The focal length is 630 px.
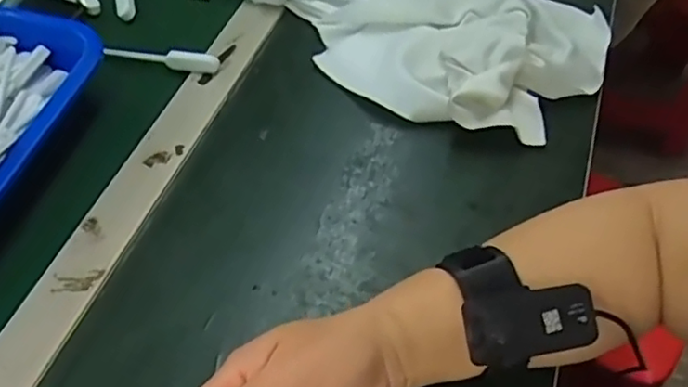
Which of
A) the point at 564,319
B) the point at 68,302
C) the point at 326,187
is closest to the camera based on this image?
the point at 564,319

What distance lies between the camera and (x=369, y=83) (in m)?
0.521

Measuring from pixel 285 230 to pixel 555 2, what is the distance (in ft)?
1.197

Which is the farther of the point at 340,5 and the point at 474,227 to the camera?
the point at 340,5

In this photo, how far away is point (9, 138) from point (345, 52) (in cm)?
26.6

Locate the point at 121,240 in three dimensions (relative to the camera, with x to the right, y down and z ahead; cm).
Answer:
(-15.2, 3.3, 44.7)

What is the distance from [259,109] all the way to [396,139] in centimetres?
11.7

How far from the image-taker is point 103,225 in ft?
1.488

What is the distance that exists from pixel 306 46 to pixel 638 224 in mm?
331

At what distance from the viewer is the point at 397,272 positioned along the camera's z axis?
436 mm

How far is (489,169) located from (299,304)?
18.0 cm

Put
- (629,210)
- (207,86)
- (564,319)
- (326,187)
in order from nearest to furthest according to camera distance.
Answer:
(564,319) → (629,210) → (326,187) → (207,86)

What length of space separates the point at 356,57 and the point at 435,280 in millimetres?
259

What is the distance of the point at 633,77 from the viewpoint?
144.3cm

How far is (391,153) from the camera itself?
0.498 m

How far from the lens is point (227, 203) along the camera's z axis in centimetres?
46.4

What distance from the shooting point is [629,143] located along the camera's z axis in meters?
1.518

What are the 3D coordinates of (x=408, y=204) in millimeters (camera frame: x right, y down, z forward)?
(49, 8, 468)

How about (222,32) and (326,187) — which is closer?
(326,187)

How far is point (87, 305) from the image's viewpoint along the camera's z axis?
417mm

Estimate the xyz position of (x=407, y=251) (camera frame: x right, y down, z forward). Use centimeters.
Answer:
(4.5, 4.1, 44.4)

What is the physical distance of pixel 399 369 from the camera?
1.091 feet

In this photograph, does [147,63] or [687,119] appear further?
[687,119]
